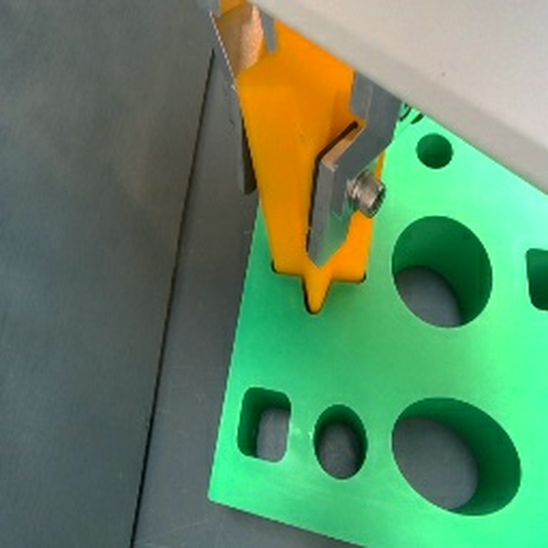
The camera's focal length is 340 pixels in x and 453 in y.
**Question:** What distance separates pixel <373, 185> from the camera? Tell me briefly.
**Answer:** The z-distance from the camera to pixel <373, 185> is 4.7 inches.

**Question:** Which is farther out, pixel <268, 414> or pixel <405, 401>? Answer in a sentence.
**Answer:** Comparing pixel <405, 401> and pixel <268, 414>, the more distant object is pixel <268, 414>.

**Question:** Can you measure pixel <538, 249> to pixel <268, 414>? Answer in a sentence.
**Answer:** Measured point to point, pixel <538, 249> and pixel <268, 414> are 6.6 inches apart.

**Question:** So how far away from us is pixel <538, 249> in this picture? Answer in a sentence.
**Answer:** The distance from the camera to pixel <538, 249> comes out to 7.0 inches.

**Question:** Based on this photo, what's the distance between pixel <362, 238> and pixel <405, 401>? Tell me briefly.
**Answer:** Going straight from pixel <362, 238> to pixel <405, 401> covers 2.5 inches.

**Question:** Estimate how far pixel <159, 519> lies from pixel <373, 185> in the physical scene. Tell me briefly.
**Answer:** Pixel <373, 185> and pixel <159, 519> sit about 8.0 inches from each other.

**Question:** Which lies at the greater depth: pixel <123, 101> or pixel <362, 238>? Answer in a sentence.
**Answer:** Of pixel <123, 101> and pixel <362, 238>, the one sitting further away is pixel <123, 101>.

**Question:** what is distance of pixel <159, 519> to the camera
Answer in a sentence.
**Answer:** The estimated depth of pixel <159, 519> from the camera is 8.5 inches.

